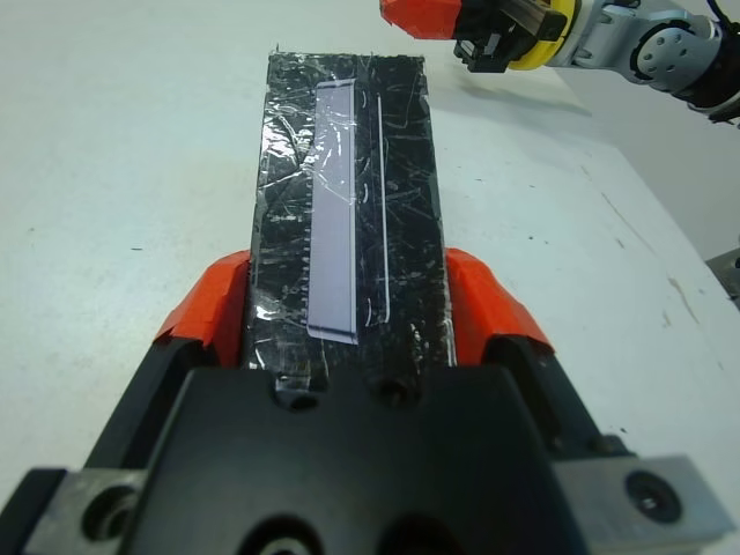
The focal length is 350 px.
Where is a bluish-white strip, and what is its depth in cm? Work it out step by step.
Pixel: (337, 209)
Edges: (311, 212), (355, 212)
Span in pixels = 355 − 311 = 44 px
Actual span ≈ 1.4 cm
Distance = focal length × actual span / span in pixels = 350 × 1.4 / 44 = 11.1 cm
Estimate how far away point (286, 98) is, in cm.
12.9
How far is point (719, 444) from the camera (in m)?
0.130
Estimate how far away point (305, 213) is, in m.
0.112
